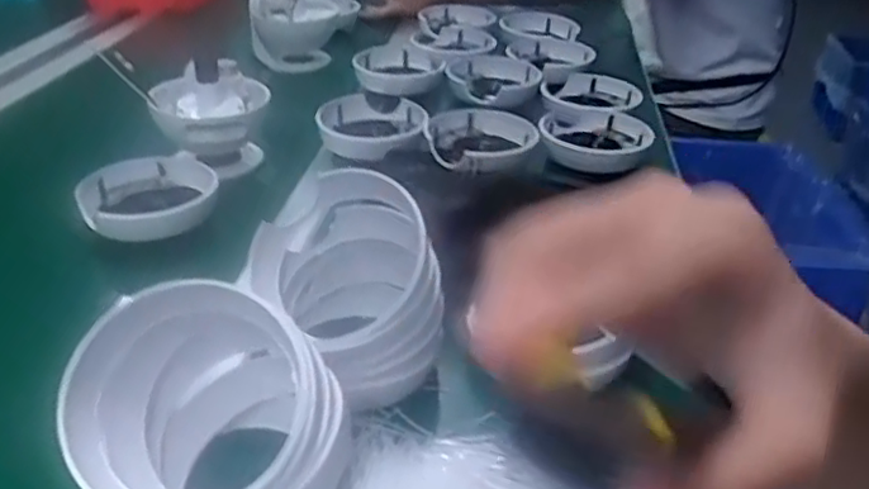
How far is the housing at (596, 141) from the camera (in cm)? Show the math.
Edges: (539, 132), (654, 132)
Physical span ≈ 12.6 cm
Apparent span = 654 - 539 = 115 px
Focal length ≈ 760 px
Depth = focal length * physical span / apparent span = 760 * 12.6 / 115 = 83.3 cm
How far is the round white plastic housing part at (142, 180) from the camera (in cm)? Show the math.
Edges: (77, 206), (219, 183)
Physical span ≈ 13.2 cm
Apparent span = sqrt((219 - 77)^2 + (206 - 183)^2) = 144 px
Depth = focal length * physical span / apparent span = 760 * 13.2 / 144 = 69.7 cm
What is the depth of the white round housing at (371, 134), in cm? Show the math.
Edges: (315, 119), (422, 136)
Physical span ≈ 12.0 cm
Apparent span = sqrt((422 - 315)^2 + (136 - 119)^2) = 108 px
Depth = focal length * physical span / apparent span = 760 * 12.0 / 108 = 84.4 cm
